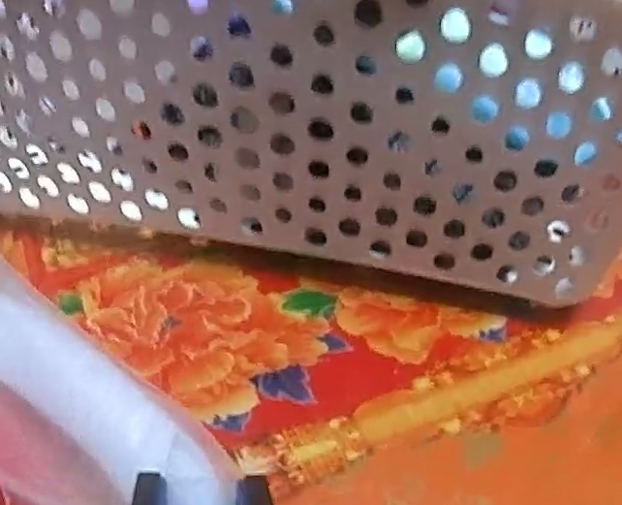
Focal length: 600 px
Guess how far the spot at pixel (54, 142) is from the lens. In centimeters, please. 19.8
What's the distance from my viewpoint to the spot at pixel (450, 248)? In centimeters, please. 20.0
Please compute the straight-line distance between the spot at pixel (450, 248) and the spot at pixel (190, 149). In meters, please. 0.092
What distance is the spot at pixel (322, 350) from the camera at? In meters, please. 0.196
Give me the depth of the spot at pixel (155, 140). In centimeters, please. 18.8
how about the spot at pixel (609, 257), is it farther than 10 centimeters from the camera Yes
